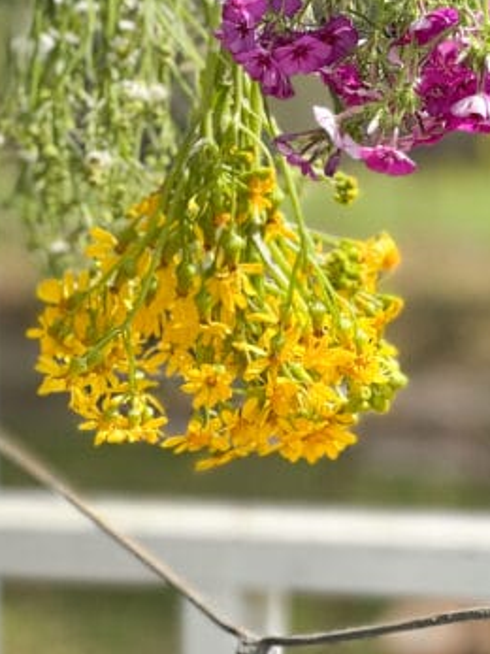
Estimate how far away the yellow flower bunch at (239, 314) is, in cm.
222.7
